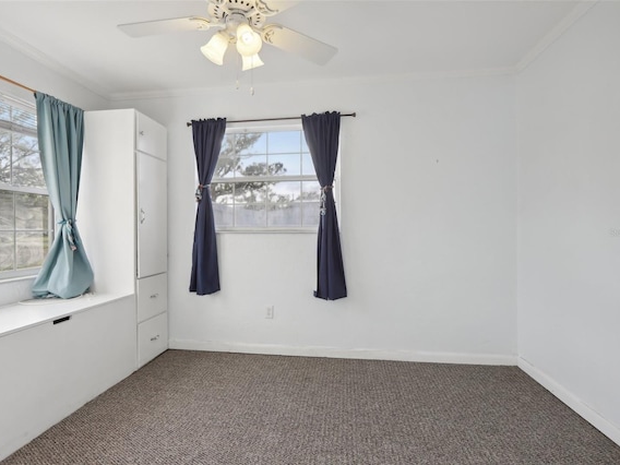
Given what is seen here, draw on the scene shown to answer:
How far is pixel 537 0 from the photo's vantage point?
6.62 feet

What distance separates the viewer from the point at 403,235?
2.98 m

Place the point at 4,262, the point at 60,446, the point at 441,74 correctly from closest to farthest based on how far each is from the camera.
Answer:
the point at 60,446
the point at 4,262
the point at 441,74

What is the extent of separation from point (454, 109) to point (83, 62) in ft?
10.4

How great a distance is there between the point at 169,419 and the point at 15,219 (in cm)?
192

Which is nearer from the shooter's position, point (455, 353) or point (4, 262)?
point (4, 262)

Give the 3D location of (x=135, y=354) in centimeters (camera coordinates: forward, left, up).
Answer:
(268, 147, -103)

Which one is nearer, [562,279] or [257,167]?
[562,279]

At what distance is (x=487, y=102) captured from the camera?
9.50 ft

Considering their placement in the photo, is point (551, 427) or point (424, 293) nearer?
point (551, 427)

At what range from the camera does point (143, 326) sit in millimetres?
2796

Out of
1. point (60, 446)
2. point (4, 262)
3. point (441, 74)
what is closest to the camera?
point (60, 446)

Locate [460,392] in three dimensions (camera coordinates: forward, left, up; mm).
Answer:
(2403, -1089, -1165)

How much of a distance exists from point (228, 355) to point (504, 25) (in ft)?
11.2

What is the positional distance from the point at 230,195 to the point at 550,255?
2.73 meters

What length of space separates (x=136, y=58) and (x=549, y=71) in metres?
3.16

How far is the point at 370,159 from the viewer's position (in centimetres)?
299

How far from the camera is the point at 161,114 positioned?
322 centimetres

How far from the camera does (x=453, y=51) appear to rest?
2570 mm

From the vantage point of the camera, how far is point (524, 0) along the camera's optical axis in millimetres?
2010

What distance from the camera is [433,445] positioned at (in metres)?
1.81

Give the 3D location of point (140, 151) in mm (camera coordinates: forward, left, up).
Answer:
(2767, 1476, 705)

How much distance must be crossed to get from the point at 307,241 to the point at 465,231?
4.64 ft
